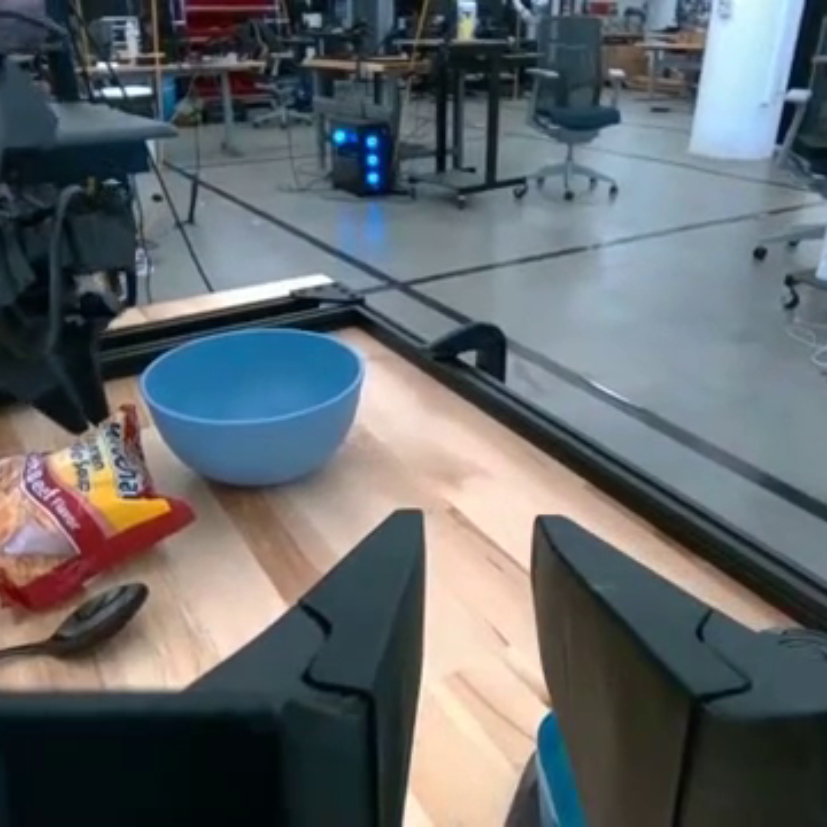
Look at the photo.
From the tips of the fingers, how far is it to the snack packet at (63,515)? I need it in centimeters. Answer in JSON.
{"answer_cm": 36.2}
